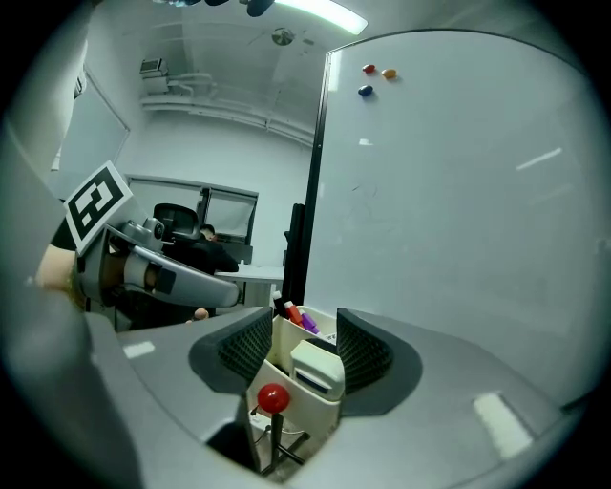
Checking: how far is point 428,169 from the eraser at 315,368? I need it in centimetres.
~24.2 centimeters
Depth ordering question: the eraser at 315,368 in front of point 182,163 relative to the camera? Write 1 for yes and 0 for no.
1
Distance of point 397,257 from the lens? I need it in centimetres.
~15.3 centimeters
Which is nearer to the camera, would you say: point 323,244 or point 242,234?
Point 323,244
